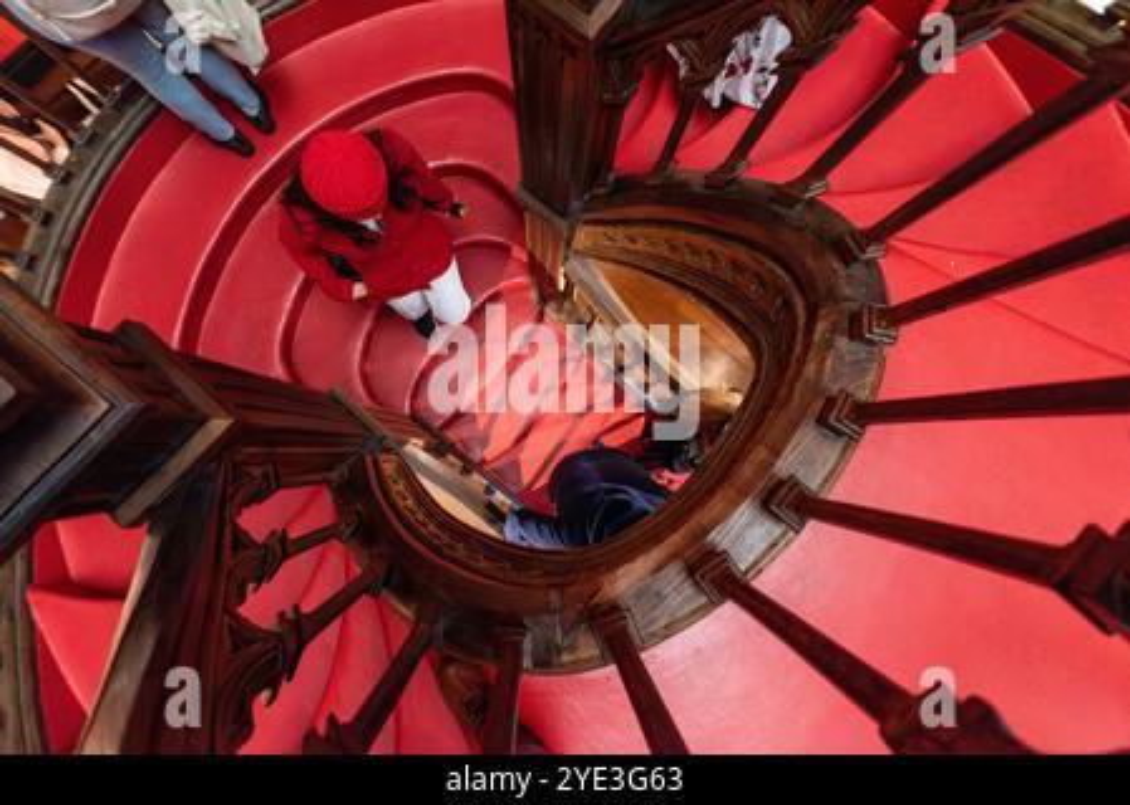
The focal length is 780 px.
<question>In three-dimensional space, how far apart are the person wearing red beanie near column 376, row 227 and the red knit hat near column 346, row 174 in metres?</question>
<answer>around 0.25 metres</answer>
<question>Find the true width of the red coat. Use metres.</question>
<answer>around 0.46 metres</answer>
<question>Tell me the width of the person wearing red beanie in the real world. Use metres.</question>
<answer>around 0.43 metres</answer>
